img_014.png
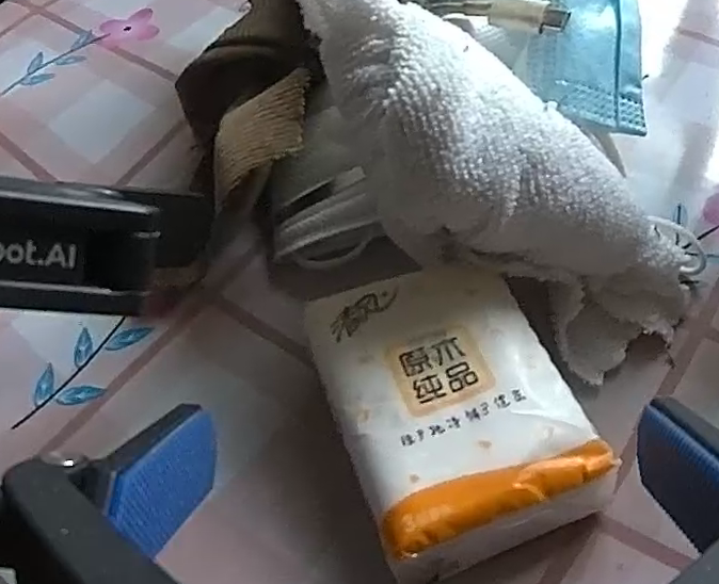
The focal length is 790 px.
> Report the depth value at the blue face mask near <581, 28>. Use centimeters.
That's 21.6 cm.
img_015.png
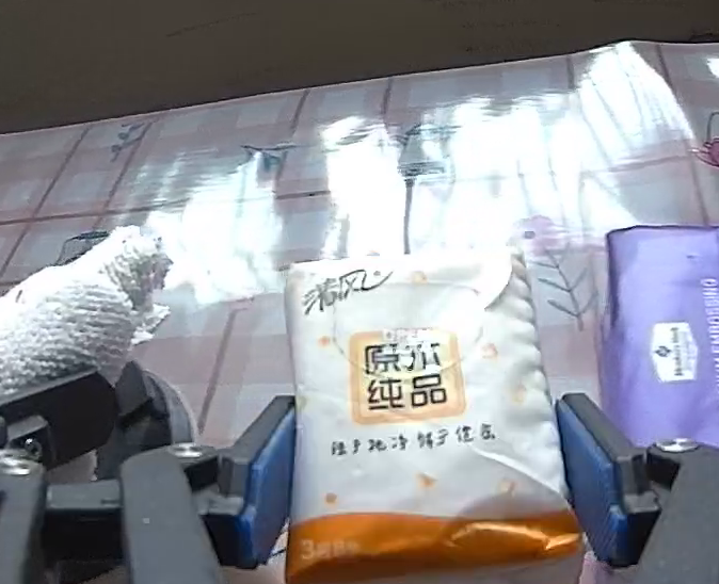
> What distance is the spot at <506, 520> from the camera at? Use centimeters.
Roughly 11.1 cm.
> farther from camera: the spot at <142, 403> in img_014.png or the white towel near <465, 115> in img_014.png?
The spot at <142, 403> in img_014.png is further.
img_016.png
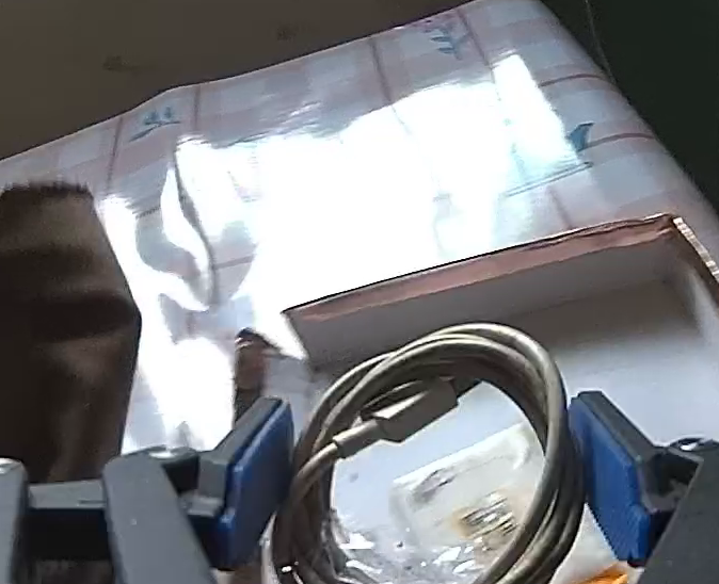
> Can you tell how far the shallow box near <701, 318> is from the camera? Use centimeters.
The shallow box near <701, 318> sits about 27.9 cm away.
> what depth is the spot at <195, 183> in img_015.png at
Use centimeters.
It's about 50.5 cm away.
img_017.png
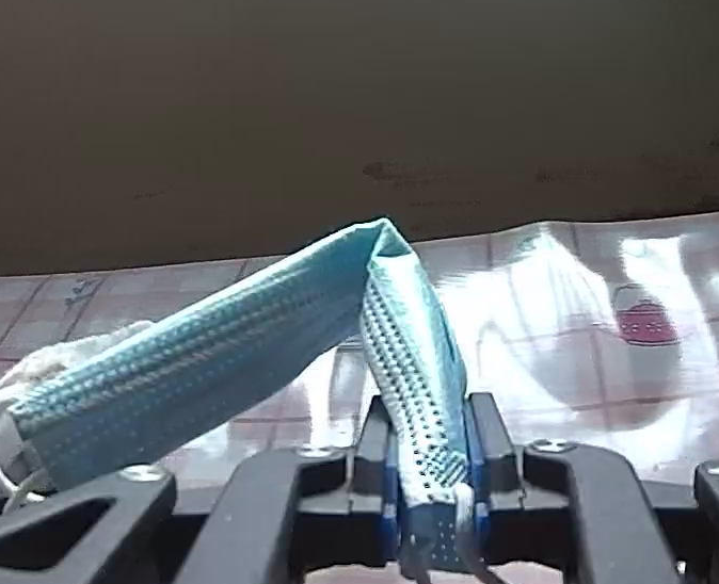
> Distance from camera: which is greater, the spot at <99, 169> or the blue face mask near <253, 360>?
That would be the spot at <99, 169>.
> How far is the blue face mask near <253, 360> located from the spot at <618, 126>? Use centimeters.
About 106.2 cm, straight-line.
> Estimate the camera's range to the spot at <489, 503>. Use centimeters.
Looks like 10.0 cm.
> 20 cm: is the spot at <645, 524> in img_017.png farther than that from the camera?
Nope
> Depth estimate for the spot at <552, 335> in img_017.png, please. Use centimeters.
The camera is 47.0 cm from the spot at <552, 335> in img_017.png.
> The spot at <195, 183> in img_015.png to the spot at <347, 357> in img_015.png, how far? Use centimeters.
I'd say 39.7 cm.
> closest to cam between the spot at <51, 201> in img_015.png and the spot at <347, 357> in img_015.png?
The spot at <347, 357> in img_015.png is nearer.
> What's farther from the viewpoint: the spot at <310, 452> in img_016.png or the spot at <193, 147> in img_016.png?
The farther one is the spot at <193, 147> in img_016.png.
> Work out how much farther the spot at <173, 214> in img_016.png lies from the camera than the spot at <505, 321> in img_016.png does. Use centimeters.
Just about 12.8 cm.
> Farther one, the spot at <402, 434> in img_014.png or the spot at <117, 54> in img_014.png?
That would be the spot at <117, 54> in img_014.png.
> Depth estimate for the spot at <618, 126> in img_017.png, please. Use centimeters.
Roughly 109.0 cm.
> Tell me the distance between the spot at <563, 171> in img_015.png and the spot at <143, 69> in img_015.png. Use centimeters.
Somewhere around 85.3 cm.
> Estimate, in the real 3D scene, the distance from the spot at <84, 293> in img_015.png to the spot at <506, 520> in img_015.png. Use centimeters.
Roughly 11.3 cm.
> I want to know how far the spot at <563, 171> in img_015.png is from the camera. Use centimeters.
It's about 43.1 cm away.
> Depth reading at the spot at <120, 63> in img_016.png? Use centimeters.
105.5 cm or so.
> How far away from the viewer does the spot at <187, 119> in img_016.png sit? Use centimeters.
Estimated at 50.4 cm.
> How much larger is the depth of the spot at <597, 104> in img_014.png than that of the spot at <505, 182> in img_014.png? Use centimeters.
The gap is 3.6 cm.
